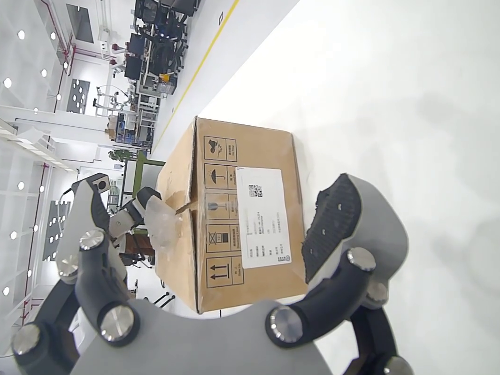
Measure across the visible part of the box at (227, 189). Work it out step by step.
True span ≈ 23.4 cm
Edges: (225, 122), (232, 306)
Span in pixels = sqrt((232 - 225)^2 + (306 - 122)^2) = 184 px
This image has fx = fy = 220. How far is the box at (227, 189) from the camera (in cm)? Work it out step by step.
Distance = focal length * true span / span in pixels = 220 * 23.4 / 184 = 28.0 cm
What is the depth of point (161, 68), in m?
4.005
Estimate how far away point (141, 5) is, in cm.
376.4
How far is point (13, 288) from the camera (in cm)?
522.5
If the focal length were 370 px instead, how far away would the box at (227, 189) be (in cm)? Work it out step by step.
Distance = focal length * true span / span in pixels = 370 * 23.4 / 184 = 47.1 cm
